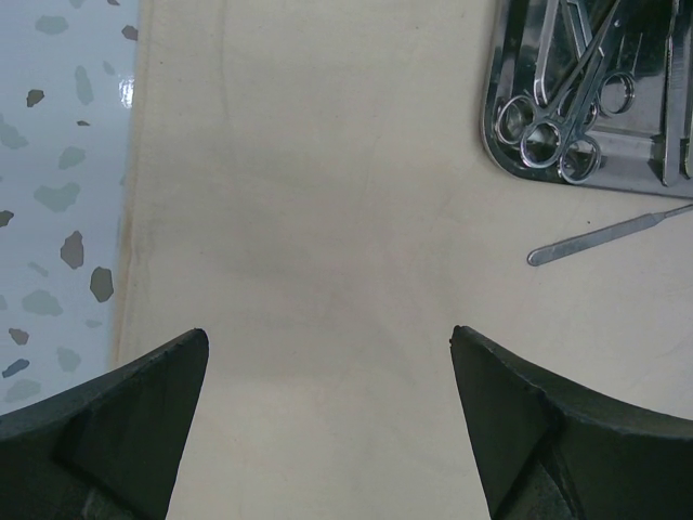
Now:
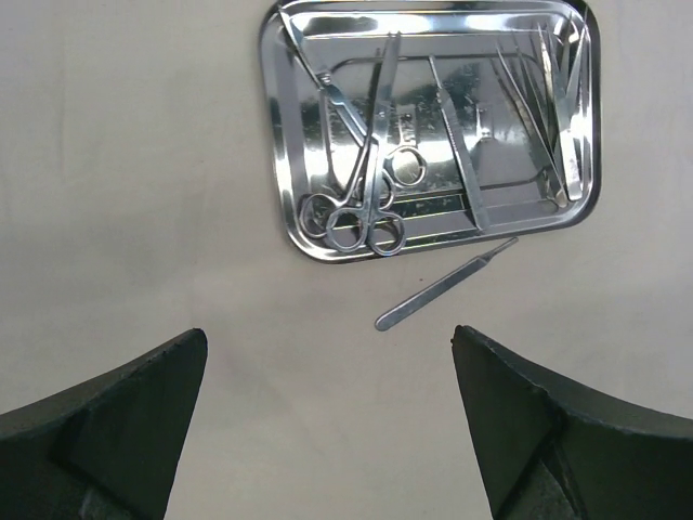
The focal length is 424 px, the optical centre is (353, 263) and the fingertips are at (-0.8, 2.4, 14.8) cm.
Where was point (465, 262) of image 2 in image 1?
[634, 217]
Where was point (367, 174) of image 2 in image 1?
[579, 89]
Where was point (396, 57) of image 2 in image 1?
out of view
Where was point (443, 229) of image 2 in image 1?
[629, 173]
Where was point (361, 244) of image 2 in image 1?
[549, 163]
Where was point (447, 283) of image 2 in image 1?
[611, 234]
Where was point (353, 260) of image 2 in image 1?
[536, 179]
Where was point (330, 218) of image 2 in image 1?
[528, 127]
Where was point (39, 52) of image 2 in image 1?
out of view
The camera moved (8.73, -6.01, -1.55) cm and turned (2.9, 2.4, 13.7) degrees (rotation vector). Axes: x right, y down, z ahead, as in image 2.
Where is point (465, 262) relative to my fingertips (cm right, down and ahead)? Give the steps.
Same point in image 1: (634, 217)
Lens distortion: small
Corrected for the turn = (634, 217) rotated by (-2.9, -2.4, -13.7) degrees = (592, 178)
Disparity in x = 592 - 465 = 127 px
Pixels from centre = 592 - 353 = 239 px
Depth = (focal length · move right - pixels from centre · move ahead) / disparity = (424 · 8.73 - 239 · (-1.55)) / 127 = (3701.52 - (-370.45)) / 127 = 4071.97 / 127 = 32.1 cm
Right of the camera = (x - centre x) · depth / focal length = (465 - 353) · 32.1 / 424 = 8.5 cm
Down from the camera = (y - centre y) · depth / focal length = (262 - 263) · 32.1 / 424 = -0.1 cm
Offset = (right, down, depth) - fingertips = (8.5, -0.1, 32.1) - (-0.8, 2.4, 14.8) = (9.3, -2.5, 17.3) cm
If I closed now, would that point be between the fingertips? no
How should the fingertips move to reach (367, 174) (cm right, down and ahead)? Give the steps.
Same point in image 1: (579, 89)
Lens distortion: small
Corrected for the turn = (579, 89) rotated by (-2.9, -2.4, -13.7) degrees = (509, 72)
Disparity in x = 509 - 367 = 142 px
Pixels from centre = 509 - 353 = 156 px
Depth = (focal length · move right - pixels from centre · move ahead) / disparity = (424 · 8.73 - 156 · (-1.55)) / 142 = (3701.52 - (-241.8)) / 142 = 3943.32 / 142 = 27.8 cm
Right of the camera = (x - centre x) · depth / focal length = (367 - 353) · 27.8 / 424 = 0.9 cm
Down from the camera = (y - centre y) · depth / focal length = (174 - 263) · 27.8 / 424 = -5.8 cm
Offset = (right, down, depth) - fingertips = (0.9, -5.8, 27.8) - (-0.8, 2.4, 14.8) = (1.7, -8.2, 13.0) cm
If I closed now, would that point be between the fingertips? no
